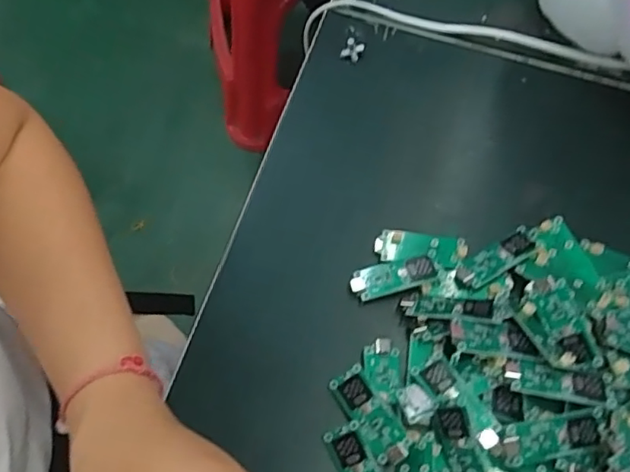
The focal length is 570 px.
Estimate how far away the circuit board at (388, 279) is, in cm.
31.5
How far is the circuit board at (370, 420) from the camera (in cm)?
28.4
